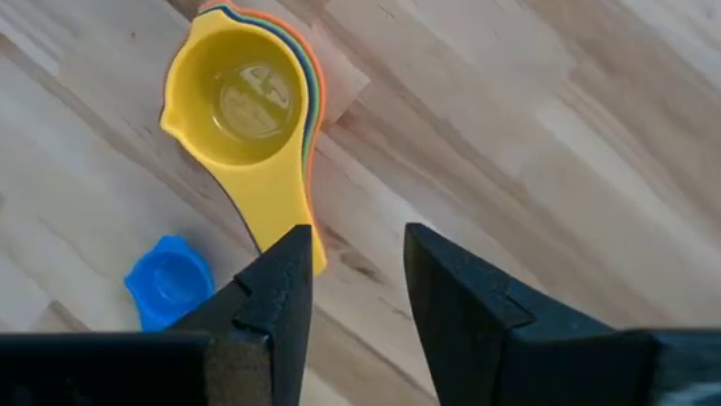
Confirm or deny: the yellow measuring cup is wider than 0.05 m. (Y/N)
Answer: Y
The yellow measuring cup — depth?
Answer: roughly 0.251 m
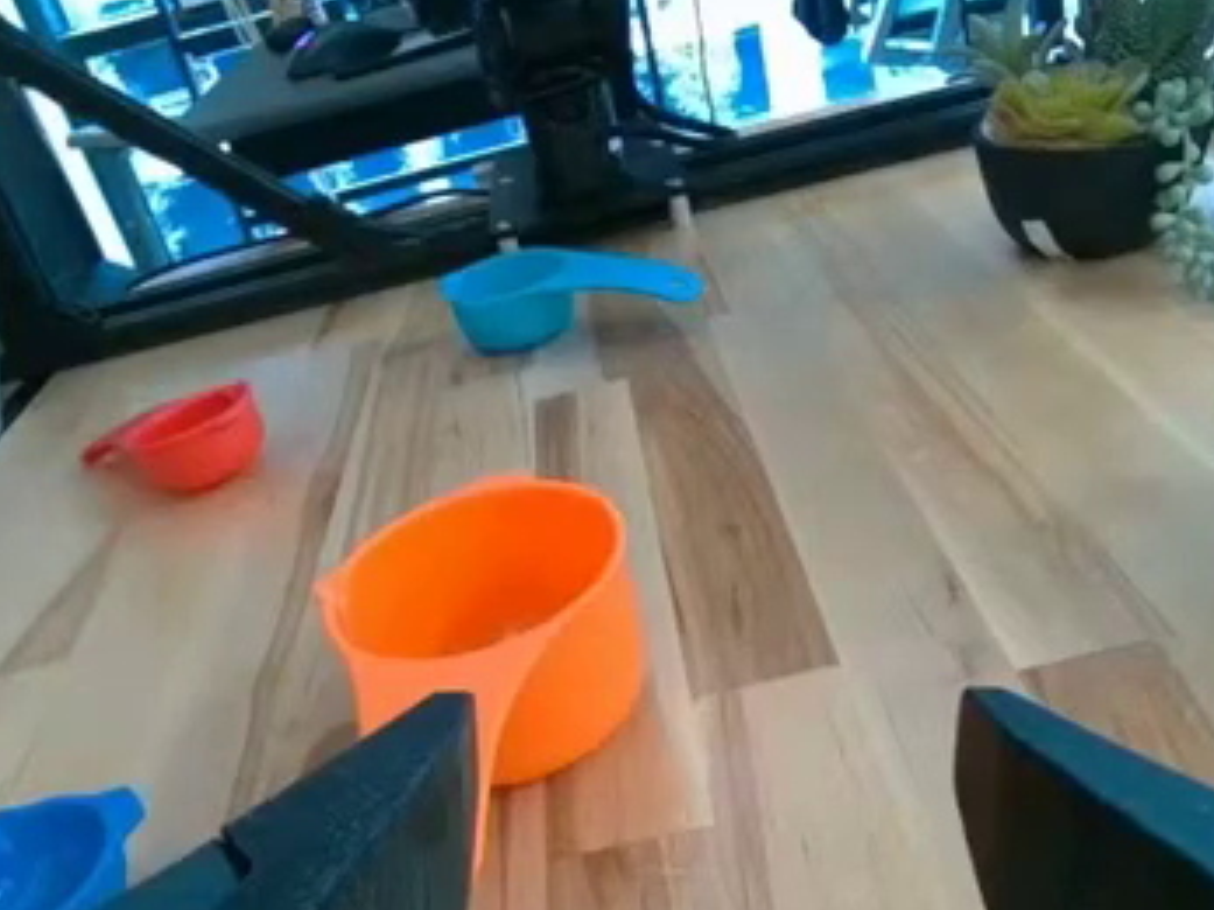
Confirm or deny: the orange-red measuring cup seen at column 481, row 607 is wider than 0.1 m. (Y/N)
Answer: N
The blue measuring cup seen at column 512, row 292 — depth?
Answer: roughly 0.596 m
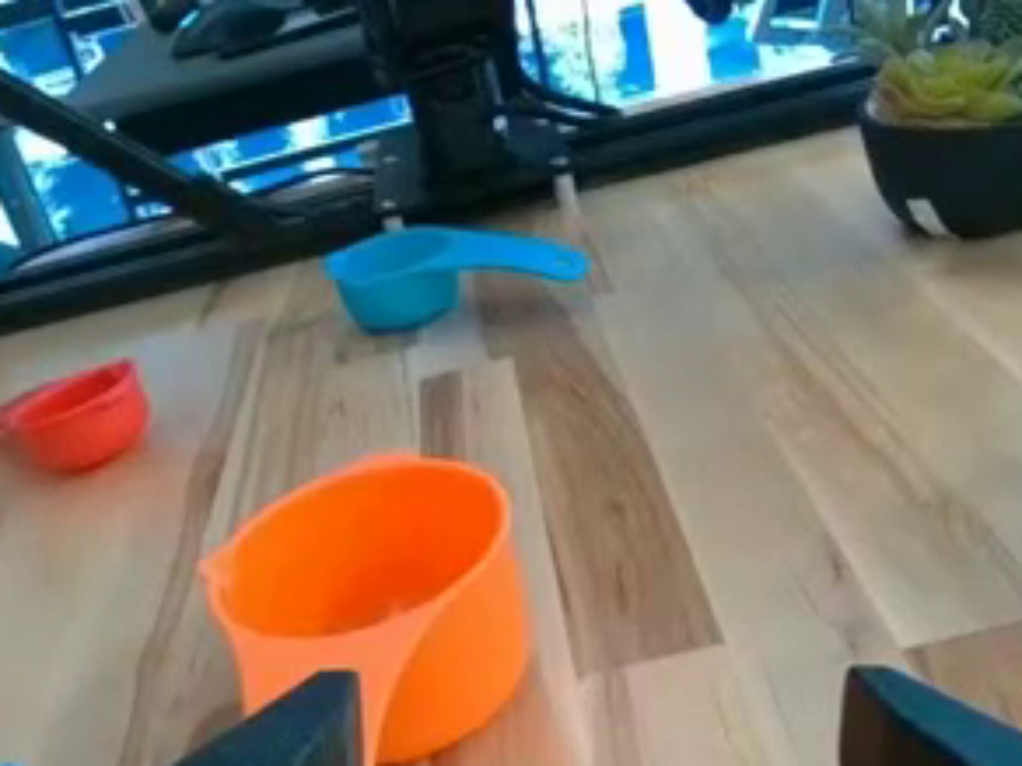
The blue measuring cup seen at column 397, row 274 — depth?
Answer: roughly 0.559 m
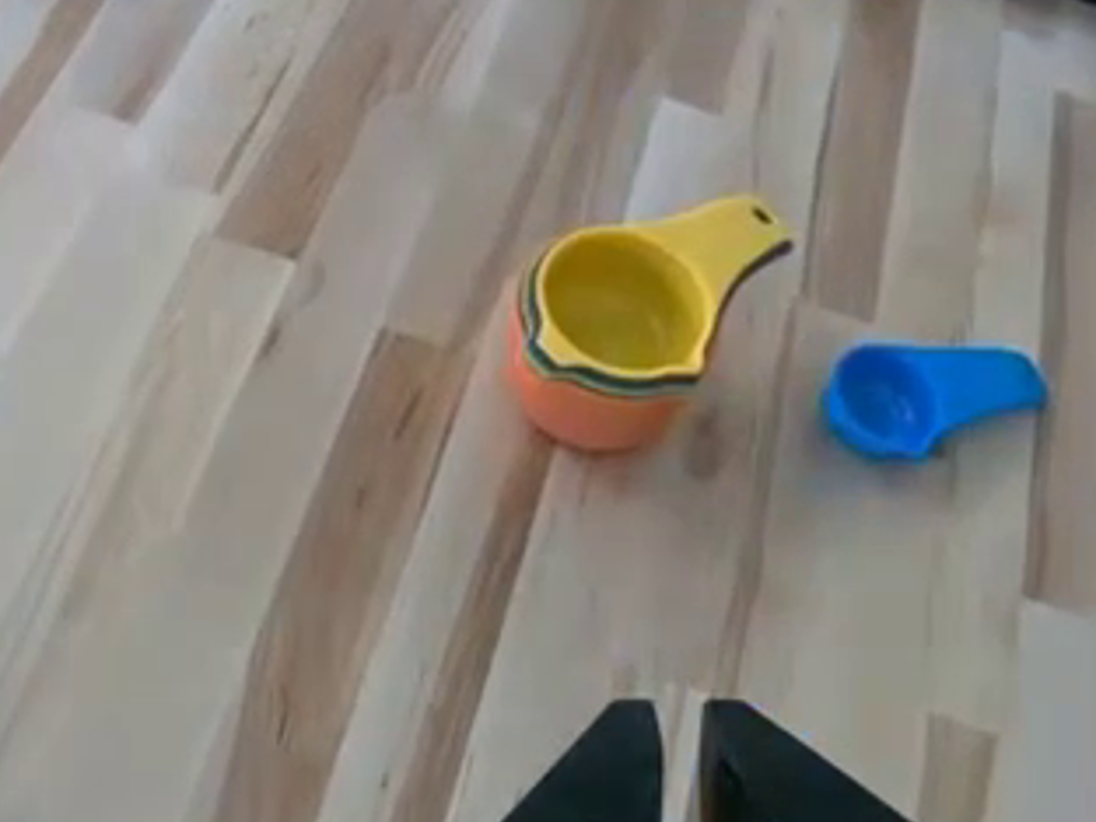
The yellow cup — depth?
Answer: roughly 0.476 m
